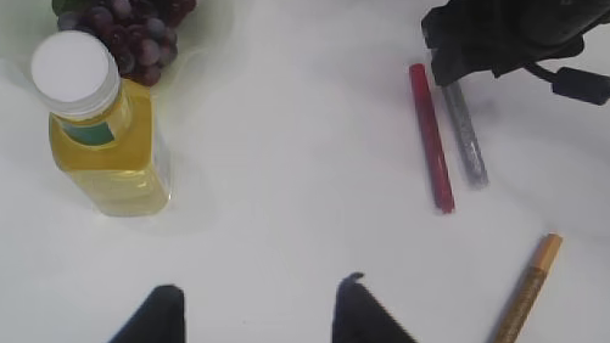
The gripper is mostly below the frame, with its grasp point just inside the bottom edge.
Determine if the gold glue pen at <518, 305> is positioned left of the end effector. Return a boolean.
False
How far in front of the tool tip does the gold glue pen at <518, 305> sit along the gripper's pointing direction, ignoring sideways offset, in mm?
~285 mm.
